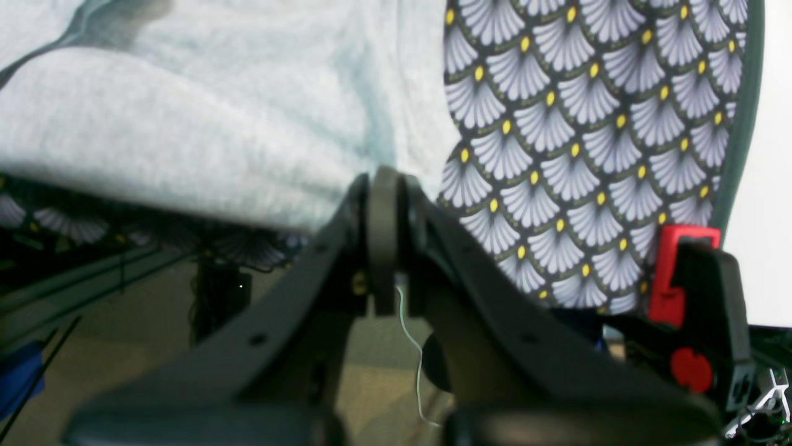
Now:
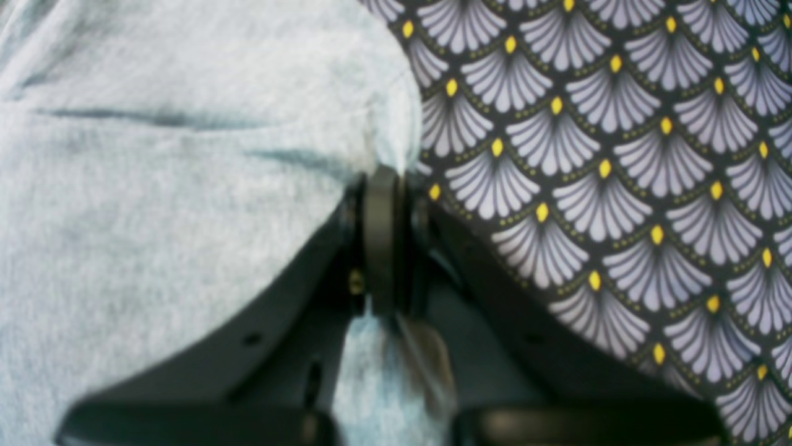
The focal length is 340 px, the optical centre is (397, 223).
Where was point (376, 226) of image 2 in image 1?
moved
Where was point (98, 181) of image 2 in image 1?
out of view
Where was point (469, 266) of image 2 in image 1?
on the gripper
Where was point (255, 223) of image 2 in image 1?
out of view
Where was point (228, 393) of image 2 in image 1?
on the gripper
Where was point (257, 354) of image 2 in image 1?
on the gripper
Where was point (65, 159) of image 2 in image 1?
out of view
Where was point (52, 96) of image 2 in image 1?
out of view
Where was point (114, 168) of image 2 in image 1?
out of view
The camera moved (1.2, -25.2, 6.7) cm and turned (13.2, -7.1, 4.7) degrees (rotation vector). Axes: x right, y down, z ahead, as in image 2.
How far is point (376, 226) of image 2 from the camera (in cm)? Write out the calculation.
Match in image 1: it moved, so can't triangulate
Estimated depth ≈ 9.4 cm
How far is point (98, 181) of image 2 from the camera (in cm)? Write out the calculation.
Match in image 1: out of view, so can't triangulate
Estimated depth ≈ 12.5 cm
